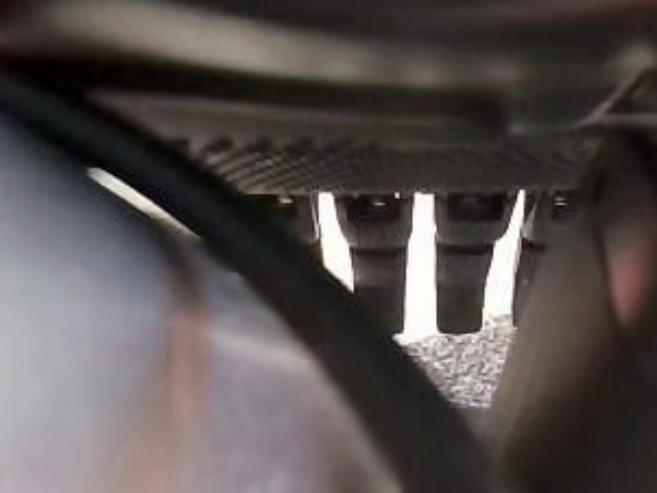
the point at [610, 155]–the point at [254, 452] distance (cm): 4.8
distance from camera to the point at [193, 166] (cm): 6.7
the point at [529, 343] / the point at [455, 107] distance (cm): 2.7
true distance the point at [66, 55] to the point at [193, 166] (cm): 1.3
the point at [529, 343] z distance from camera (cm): 7.1
